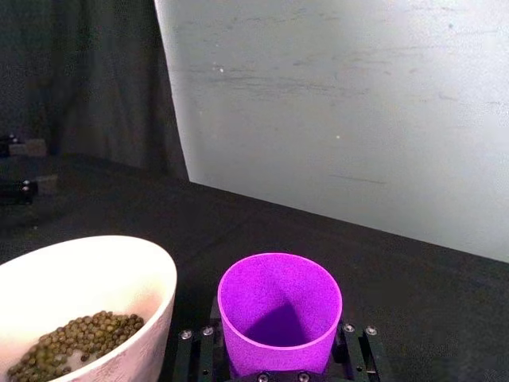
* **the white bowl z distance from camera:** 228 millimetres
